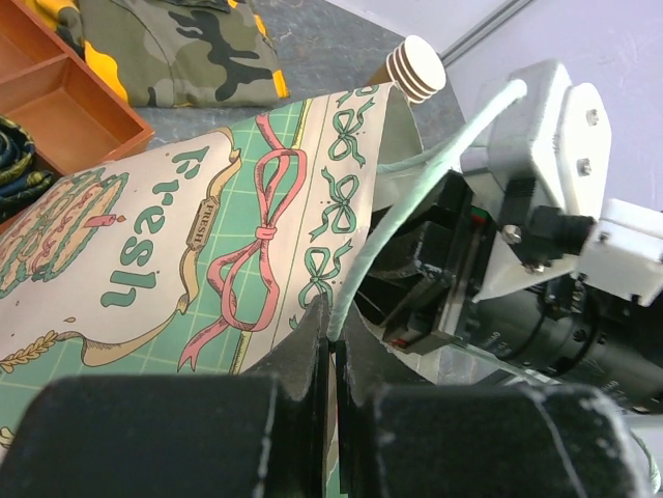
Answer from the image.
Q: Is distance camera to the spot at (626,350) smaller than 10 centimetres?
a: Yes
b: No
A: b
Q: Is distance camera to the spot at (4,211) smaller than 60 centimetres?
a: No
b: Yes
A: b
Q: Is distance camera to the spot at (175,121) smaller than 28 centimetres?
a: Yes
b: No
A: b
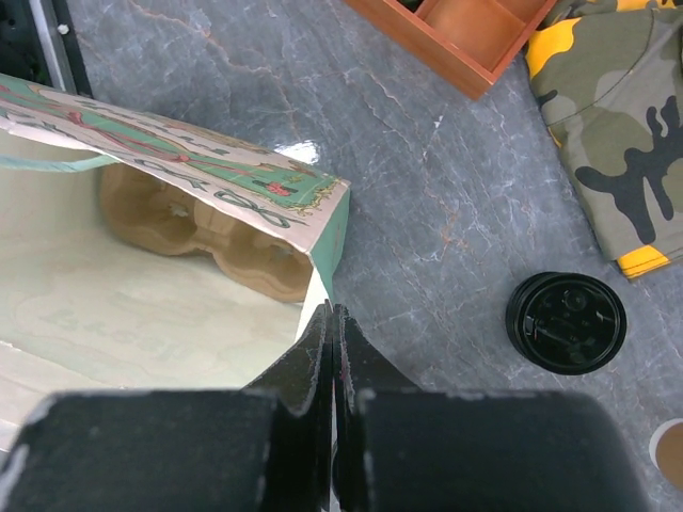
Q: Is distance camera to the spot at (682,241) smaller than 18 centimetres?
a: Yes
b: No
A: b
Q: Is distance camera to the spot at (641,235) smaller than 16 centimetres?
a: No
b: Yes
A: a
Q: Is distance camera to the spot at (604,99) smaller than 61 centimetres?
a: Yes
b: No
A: a
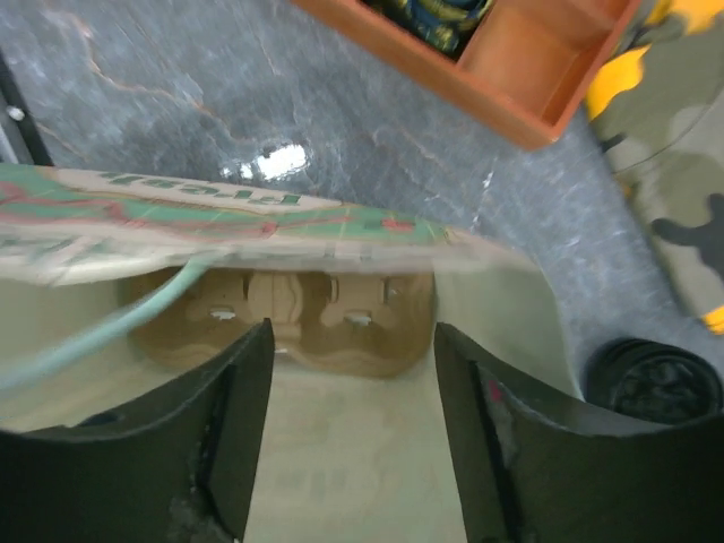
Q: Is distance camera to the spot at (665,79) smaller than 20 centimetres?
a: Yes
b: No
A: b
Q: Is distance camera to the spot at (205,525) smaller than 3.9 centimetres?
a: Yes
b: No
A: b
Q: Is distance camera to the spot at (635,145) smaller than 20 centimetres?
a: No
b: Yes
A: a
